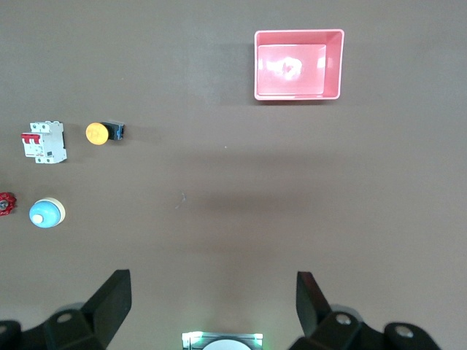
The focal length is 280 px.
Which of the pink box at column 297, row 62 or the yellow button at column 96, row 131 would a compact lightbox less easily hold for photographing?
A: the pink box B: the yellow button

A

Scanned at equal distance, which of the pink box at column 297, row 62 or the yellow button at column 96, row 131 would fill more pixels of a time-of-flight sensor's image?
A: the yellow button B: the pink box

B

